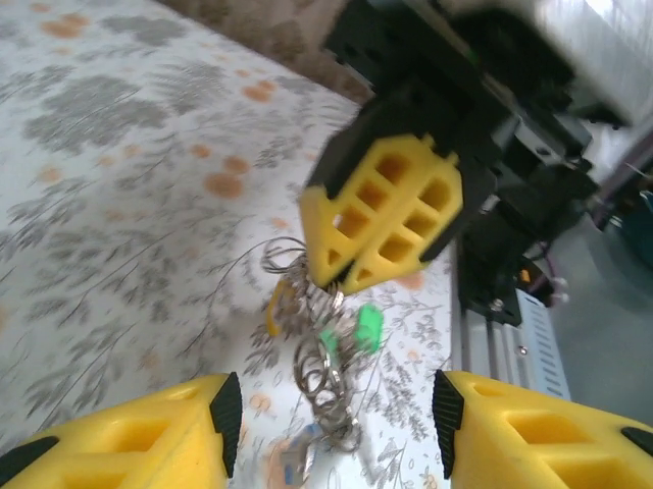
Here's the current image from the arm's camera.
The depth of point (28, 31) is 44.4 cm.
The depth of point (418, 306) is 38.0 cm.
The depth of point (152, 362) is 24.9 cm.
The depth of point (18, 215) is 28.3 cm.
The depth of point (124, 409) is 7.3 cm.
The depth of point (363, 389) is 29.5 cm.
